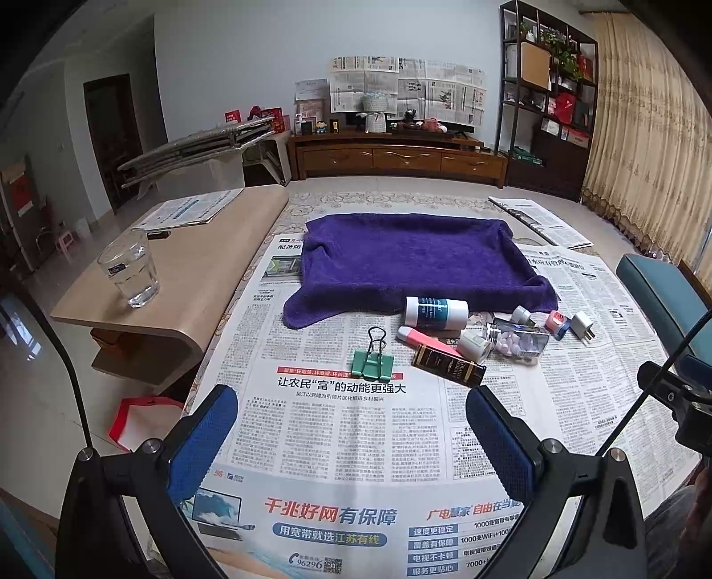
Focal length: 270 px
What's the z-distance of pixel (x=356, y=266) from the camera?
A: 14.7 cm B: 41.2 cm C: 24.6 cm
B
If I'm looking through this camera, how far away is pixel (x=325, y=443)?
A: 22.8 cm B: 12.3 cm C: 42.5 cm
A
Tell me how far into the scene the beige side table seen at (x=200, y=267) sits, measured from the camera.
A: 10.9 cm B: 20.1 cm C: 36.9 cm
C
